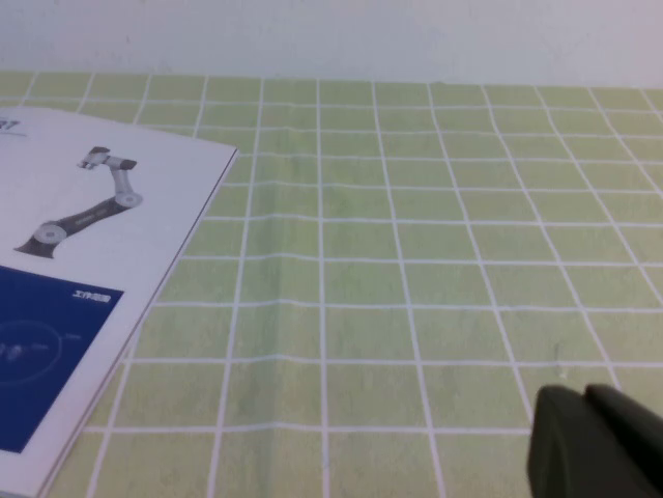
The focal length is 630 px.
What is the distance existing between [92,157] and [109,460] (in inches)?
9.64

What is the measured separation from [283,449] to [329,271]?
0.121m

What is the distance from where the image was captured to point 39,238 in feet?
1.216

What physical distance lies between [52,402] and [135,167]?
0.646ft

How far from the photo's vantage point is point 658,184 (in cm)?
45.3

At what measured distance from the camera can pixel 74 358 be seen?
30.5 cm

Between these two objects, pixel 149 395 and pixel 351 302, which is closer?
pixel 149 395

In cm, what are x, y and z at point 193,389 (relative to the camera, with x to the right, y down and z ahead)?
(-6.4, 5.9, 29.6)

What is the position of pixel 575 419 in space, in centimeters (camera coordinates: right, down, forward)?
(3.9, 2.5, 9.9)

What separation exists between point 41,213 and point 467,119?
0.325 metres

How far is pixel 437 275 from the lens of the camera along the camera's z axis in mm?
367

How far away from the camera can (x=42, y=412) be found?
0.924 feet

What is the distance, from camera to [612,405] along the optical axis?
4.12 inches

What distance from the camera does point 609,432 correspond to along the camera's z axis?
0.314ft

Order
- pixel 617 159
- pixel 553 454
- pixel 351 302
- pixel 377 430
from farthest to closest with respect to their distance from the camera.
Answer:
pixel 617 159 → pixel 351 302 → pixel 377 430 → pixel 553 454

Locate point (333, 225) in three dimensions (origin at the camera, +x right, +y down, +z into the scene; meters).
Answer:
(0.002, -0.024, 0.398)

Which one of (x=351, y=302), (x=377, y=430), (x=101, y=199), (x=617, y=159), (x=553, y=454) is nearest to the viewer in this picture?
(x=553, y=454)

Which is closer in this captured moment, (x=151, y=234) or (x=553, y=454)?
(x=553, y=454)

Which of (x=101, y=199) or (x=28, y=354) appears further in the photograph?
(x=101, y=199)

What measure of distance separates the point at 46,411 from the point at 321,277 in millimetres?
155

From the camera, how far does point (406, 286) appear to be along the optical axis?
35.8 centimetres

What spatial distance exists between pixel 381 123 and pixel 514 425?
0.933 feet

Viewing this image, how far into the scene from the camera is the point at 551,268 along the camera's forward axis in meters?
0.376
